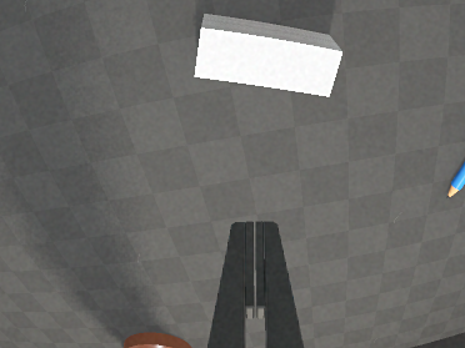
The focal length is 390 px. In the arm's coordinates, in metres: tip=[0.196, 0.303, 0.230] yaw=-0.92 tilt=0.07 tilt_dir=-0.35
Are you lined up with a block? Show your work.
Block: pixel (266, 55)
Going straight down, the gripper lands at: (239, 64)
Gap right in the image ~ 0.015 m
Gap up in the image ~ 0.018 m
Image right, in the arm's axes = (cos(yaw), sin(yaw)) = (cos(-0.92), sin(-0.92)) = (0.606, -0.796)
Image up, in the arm's axes = (-sin(yaw), cos(yaw)) = (0.796, 0.606)
Move = gap right * image right + gap up * image up = 0.015 * (0.606, -0.796) + 0.018 * (0.796, 0.606) = (0.023, -0.001) m
Goal = tip + move = (0.196, 0.303) + (0.023, -0.001) = (0.219, 0.302) m
Distance to move = sqrt(0.023**2 + (-0.001)**2) = 0.023 m
Lined up (within 0.02 m)? 0.023 >= 0.02, so no
